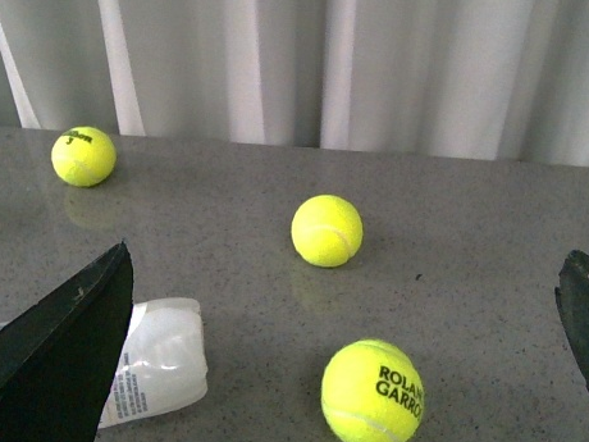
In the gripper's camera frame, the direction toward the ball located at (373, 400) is down.
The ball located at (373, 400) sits 0.31 metres from the camera.
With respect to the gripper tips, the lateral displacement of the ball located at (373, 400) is 0.04 metres right.
